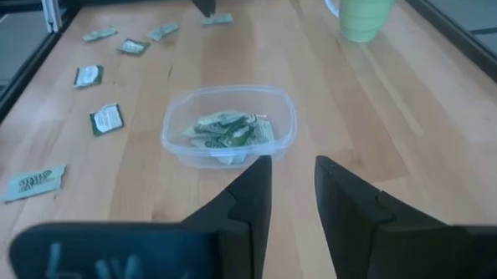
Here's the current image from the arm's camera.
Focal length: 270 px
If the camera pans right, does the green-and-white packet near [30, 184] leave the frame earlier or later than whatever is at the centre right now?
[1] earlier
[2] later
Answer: 1
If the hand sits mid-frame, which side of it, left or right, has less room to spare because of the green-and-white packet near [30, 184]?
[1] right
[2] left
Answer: 2
